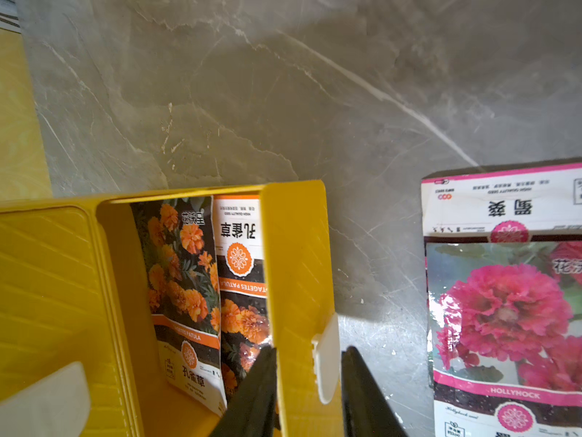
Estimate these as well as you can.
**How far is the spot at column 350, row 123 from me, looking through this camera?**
21.3 cm

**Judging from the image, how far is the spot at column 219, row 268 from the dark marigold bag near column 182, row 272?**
4.6 cm

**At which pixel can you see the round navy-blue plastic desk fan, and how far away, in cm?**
The camera can't see the round navy-blue plastic desk fan from here.

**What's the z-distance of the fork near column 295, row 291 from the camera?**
I can't answer that: there isn't a fork in the photo.

